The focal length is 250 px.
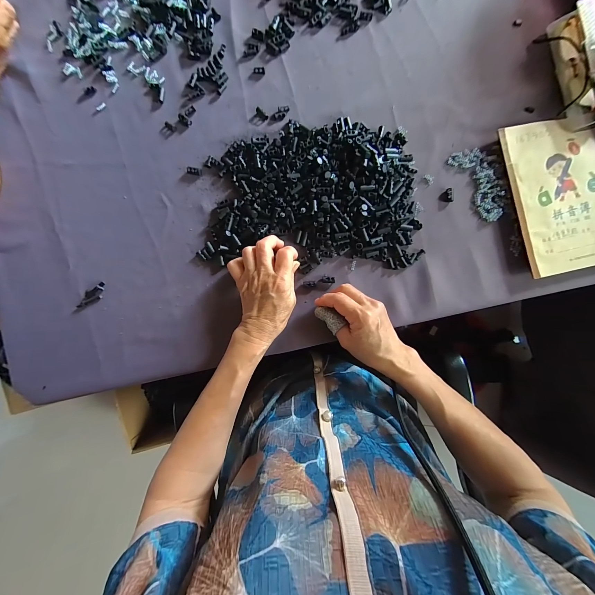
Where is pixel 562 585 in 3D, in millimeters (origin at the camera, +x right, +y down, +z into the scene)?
(167, 181, 159)

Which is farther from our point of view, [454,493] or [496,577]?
[454,493]

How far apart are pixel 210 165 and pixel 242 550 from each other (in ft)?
1.35

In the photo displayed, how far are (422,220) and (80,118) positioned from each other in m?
0.51

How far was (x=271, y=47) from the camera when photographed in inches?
14.13

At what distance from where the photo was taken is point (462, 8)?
1.185ft

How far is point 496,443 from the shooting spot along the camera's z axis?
0.28 meters

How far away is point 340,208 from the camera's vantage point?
342mm

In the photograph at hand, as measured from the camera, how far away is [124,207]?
36.3 cm

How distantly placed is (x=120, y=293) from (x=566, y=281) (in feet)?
2.09

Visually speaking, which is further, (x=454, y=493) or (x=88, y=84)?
(x=88, y=84)

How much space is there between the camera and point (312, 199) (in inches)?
13.45

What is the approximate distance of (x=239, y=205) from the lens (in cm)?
35.2

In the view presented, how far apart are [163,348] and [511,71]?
0.64 metres

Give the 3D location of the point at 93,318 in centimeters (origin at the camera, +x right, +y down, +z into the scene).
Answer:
(-29.5, 3.0, 36.5)

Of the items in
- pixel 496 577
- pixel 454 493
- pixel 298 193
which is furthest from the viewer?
pixel 298 193

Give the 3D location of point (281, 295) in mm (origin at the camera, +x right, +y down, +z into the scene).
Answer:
(-19, -2, 310)

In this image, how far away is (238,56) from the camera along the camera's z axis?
1.189 feet

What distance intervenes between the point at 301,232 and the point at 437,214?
19.5 cm

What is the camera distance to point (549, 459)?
1.793 ft

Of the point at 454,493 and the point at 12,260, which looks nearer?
the point at 454,493

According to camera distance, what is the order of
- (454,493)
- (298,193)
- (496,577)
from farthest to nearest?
(298,193)
(454,493)
(496,577)

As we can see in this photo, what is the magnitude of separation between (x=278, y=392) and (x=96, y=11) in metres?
0.60
